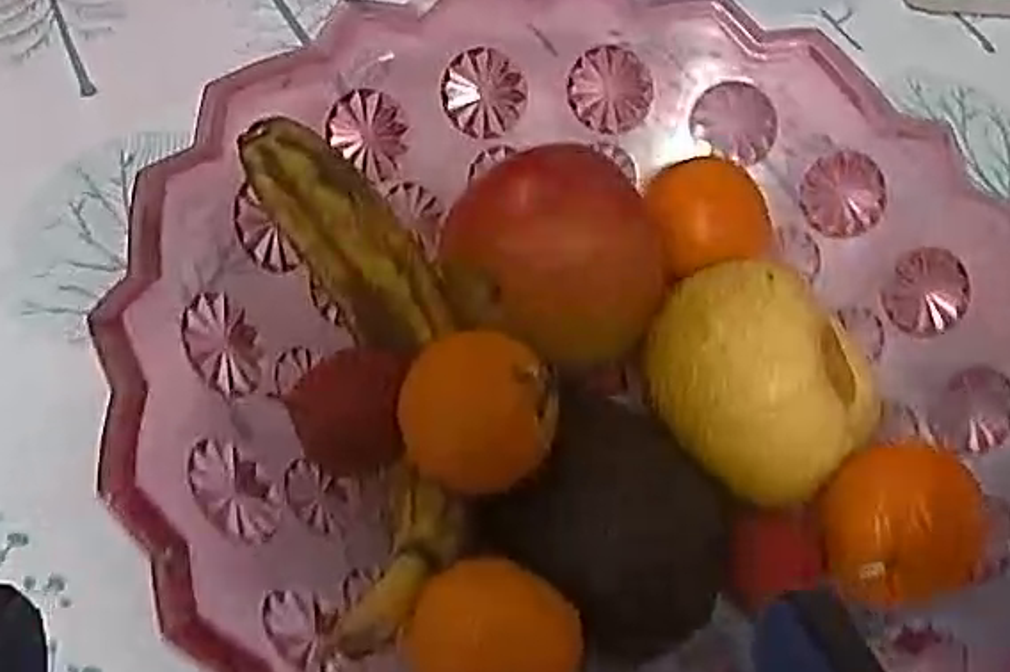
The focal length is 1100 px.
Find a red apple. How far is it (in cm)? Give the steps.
Location: (553, 255)
Edges: (465, 192), (659, 305)
Span in pixels = √((659 − 465)² + (305 − 192)²) = 225 px
True span ≈ 6.2 cm
Distance from the camera = focal length × true span / span in pixels = 1100 × 6.2 / 225 = 30.3 cm
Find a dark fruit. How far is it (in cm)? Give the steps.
Location: (347, 406)
Edges: (345, 351), (345, 477)
Span in pixels = 477 − 351 = 126 px
True span ≈ 3.3 cm
Distance from the camera = focal length × true span / span in pixels = 1100 × 3.3 / 126 = 28.8 cm
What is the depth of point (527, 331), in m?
0.30
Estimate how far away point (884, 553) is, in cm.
24.9
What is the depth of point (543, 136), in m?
0.35
